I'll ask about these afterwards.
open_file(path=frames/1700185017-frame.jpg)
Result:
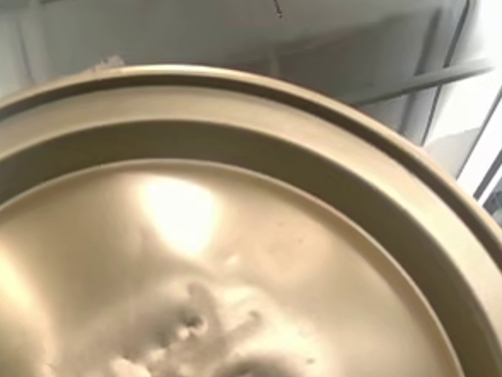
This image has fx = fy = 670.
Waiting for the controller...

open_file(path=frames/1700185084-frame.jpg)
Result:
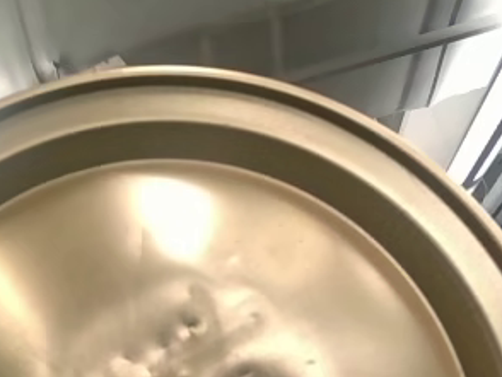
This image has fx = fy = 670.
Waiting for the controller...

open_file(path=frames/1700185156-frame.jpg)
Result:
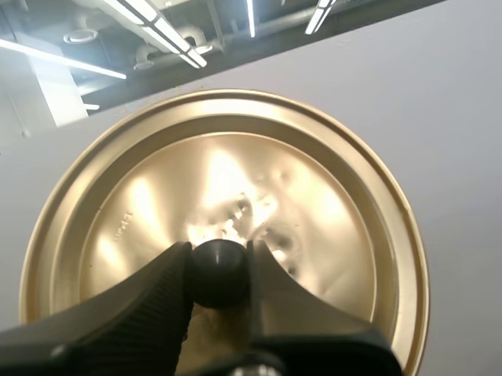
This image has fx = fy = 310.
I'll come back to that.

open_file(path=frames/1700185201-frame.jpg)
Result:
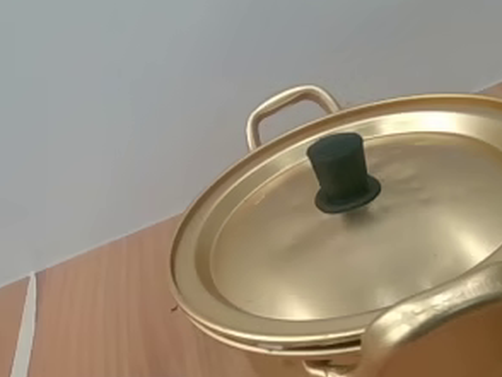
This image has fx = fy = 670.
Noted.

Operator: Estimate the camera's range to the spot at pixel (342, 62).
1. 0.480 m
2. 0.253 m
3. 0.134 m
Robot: 1
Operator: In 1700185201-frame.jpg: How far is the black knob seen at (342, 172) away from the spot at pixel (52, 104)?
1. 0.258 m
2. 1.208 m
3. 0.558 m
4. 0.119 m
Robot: 1
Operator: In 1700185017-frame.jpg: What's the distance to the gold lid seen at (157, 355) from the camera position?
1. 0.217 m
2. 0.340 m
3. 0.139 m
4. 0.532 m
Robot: 3
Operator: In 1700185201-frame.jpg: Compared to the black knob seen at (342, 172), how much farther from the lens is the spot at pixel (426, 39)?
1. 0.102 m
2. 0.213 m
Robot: 2
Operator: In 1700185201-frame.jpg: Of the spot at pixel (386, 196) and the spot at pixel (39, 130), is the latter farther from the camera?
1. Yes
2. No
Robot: 1
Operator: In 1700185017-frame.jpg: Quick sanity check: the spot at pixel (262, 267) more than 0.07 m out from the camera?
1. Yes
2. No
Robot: 1
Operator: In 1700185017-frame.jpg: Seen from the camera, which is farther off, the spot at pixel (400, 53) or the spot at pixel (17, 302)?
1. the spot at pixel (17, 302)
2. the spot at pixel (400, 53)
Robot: 2
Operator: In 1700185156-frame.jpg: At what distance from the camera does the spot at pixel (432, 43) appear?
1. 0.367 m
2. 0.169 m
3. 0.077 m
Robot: 1
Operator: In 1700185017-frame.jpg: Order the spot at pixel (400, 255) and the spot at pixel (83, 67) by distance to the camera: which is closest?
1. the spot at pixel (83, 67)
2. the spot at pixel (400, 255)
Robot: 2
